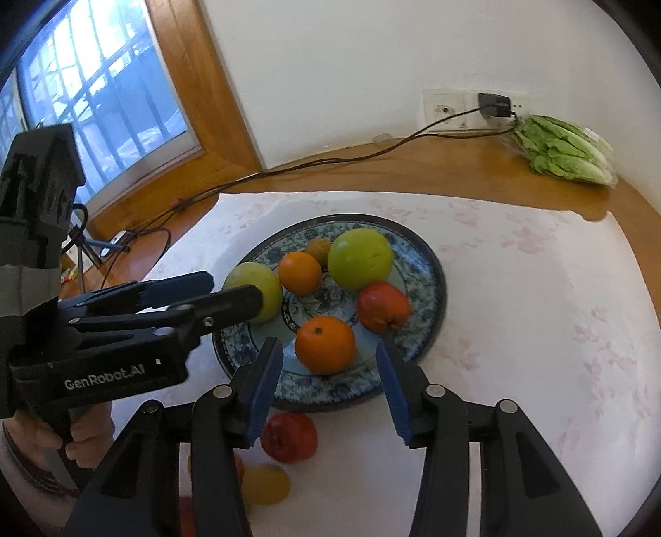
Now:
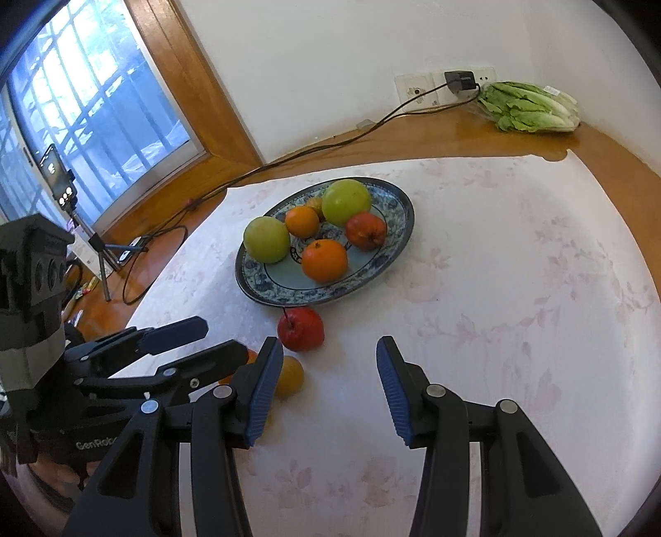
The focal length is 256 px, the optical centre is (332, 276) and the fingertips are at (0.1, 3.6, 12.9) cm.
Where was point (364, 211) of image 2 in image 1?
[382, 279]
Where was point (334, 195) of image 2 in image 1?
[346, 250]
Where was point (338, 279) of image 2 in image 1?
[340, 370]
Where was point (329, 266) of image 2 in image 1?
[329, 357]
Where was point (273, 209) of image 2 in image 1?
[267, 242]
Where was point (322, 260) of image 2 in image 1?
[321, 349]
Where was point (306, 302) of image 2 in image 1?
[297, 399]
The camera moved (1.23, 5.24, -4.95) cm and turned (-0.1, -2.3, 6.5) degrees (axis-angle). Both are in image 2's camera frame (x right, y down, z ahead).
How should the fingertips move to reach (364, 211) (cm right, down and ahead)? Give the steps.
In image 1: (382, 279)
Lens distortion: small
Without the rotation = (382, 279) rotated by (0.1, 2.3, -6.5) degrees = (393, 272)
Disparity in y = 272 - 211 = 61 px
Pixels from centre = 272 - 276 = -4 px
Depth = (focal length * move down - pixels from centre * move ahead) / disparity = (256 * 5.24 - (-4) * (-4.95)) / 61 = (1341.44 - 19.8) / 61 = 1321.64 / 61 = 21.7 cm
Right of the camera = (x - centre x) * depth / focal length = (364 - 332) * 21.7 / 256 = 2.7 cm
Down from the camera = (y - centre y) * depth / focal length = (211 - 276) * 21.7 / 256 = -5.5 cm
Offset = (right, down, depth) - fingertips = (2.7, -5.5, 21.7) - (0.1, 3.6, 12.9) = (2.6, -9.1, 8.8) cm
Between the fingers? no
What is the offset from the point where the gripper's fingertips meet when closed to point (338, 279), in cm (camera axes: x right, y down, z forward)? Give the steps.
In image 1: (340, 370)
Lens distortion: small
Without the rotation = (340, 370) rotated by (0.1, 2.3, -6.5) degrees = (361, 368)
Disparity in y = 368 - 279 = 89 px
Pixels from centre = 368 - 276 = 92 px
Depth = (focal length * move down - pixels from centre * move ahead) / disparity = (256 * 5.24 - 92 * (-4.95)) / 89 = (1341.44 - (-455.4)) / 89 = 1796.84 / 89 = 20.2 cm
Right of the camera = (x - centre x) * depth / focal length = (338 - 332) * 20.2 / 256 = 0.5 cm
Down from the camera = (y - centre y) * depth / focal length = (279 - 276) * 20.2 / 256 = 0.2 cm
Offset = (right, down, depth) - fingertips = (0.5, 0.2, 20.2) - (0.1, 3.6, 12.9) = (0.4, -3.4, 7.3) cm
Between the fingers? no
